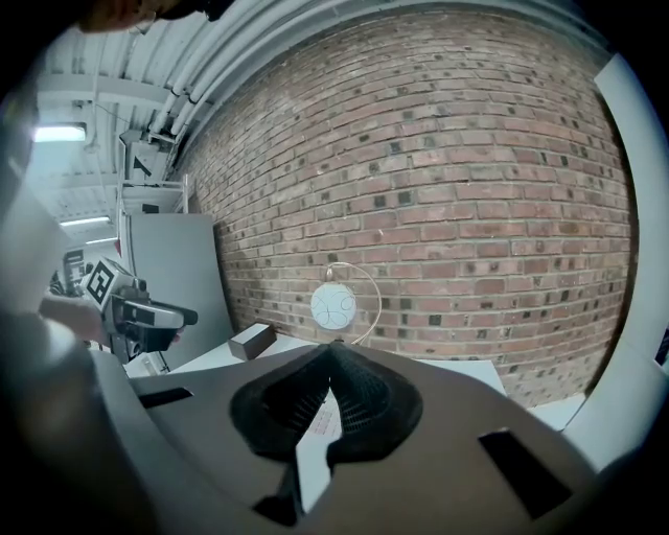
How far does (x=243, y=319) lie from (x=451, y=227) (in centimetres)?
124.4

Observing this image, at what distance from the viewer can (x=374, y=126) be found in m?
0.440

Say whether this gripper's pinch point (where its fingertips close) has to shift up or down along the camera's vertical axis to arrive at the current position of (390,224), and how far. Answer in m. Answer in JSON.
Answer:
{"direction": "up", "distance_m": 0.185}

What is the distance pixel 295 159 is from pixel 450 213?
629 millimetres

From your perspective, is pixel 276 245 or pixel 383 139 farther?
pixel 276 245

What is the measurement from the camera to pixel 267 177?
26.76 inches

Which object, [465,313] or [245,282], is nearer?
[465,313]

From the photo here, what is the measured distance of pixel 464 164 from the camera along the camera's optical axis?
0.350 m

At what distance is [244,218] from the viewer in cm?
79.9

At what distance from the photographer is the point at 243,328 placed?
3.308ft

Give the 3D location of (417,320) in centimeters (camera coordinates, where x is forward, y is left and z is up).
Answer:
(49.7, -29.2, -19.5)

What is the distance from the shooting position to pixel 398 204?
0.465 meters

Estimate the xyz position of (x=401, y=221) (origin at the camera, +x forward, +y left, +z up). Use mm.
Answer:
(471, -217, 139)

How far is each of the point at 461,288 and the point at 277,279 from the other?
0.761m

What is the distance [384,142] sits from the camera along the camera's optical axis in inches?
17.41

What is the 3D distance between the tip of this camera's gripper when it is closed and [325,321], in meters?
0.312

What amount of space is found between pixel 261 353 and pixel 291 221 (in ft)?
2.037

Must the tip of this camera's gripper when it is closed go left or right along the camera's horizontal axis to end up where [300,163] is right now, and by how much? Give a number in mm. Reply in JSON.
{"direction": "left", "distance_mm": 132}

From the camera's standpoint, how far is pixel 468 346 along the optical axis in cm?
42.2

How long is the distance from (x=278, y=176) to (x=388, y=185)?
1.609 ft

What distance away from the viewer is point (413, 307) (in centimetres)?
49.8

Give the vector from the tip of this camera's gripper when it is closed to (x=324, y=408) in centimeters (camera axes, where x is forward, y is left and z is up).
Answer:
(26.1, 2.0, -36.8)

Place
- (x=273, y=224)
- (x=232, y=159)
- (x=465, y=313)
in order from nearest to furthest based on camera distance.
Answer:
(x=465, y=313) → (x=273, y=224) → (x=232, y=159)

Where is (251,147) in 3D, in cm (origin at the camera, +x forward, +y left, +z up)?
(70.0, 45.7, 64.9)

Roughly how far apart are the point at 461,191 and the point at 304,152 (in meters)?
0.597

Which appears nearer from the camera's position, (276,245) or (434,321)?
(434,321)

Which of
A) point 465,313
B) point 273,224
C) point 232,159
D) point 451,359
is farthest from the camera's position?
point 232,159
